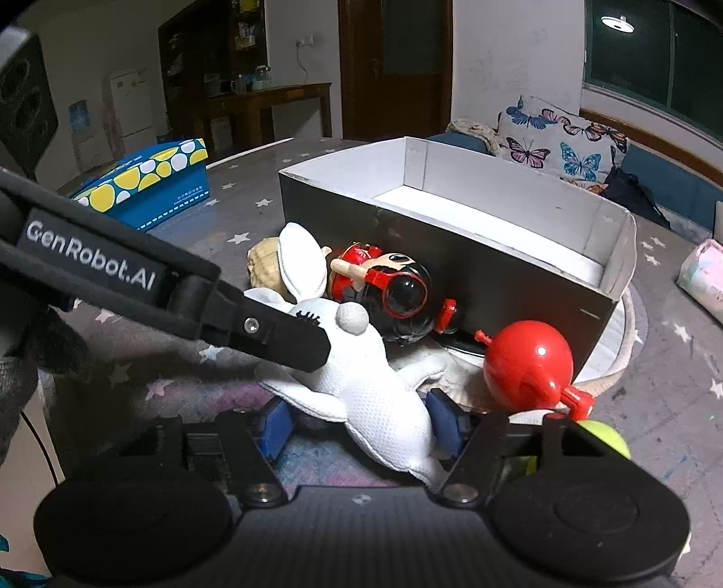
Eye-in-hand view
In this image, the spot at 624,158 is behind the spot at 163,375 by roughly 94.1 centimetres.
The spot at 341,461 is at a depth of 15.2 centimetres.
Straight-line distance, the spot at 624,158 to the box located at 452,227: 170.7 centimetres.
Going straight from the spot at 335,324 to the spot at 350,39 covers 251.7 centimetres.
